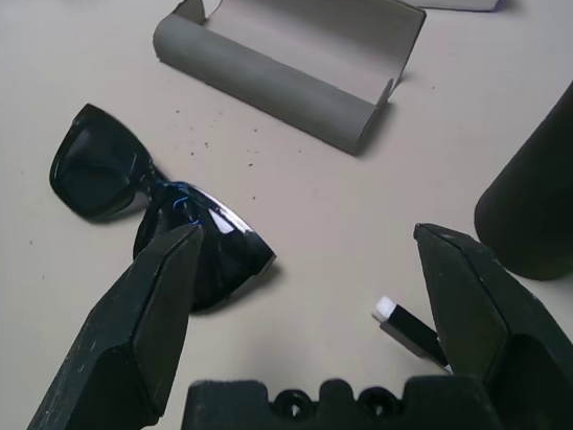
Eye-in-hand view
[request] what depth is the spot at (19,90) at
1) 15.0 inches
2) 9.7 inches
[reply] 2)
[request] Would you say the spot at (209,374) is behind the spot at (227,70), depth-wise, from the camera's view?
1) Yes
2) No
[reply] 2)
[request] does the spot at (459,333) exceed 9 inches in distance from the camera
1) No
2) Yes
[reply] 1)
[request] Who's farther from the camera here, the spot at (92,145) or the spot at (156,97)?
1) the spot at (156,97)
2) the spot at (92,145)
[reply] 1)
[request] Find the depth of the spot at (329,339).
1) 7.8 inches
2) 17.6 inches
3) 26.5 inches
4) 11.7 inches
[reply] 1)
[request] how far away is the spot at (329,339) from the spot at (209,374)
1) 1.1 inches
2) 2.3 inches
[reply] 2)
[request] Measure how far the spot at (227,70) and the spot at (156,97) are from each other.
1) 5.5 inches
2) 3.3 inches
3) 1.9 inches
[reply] 3)
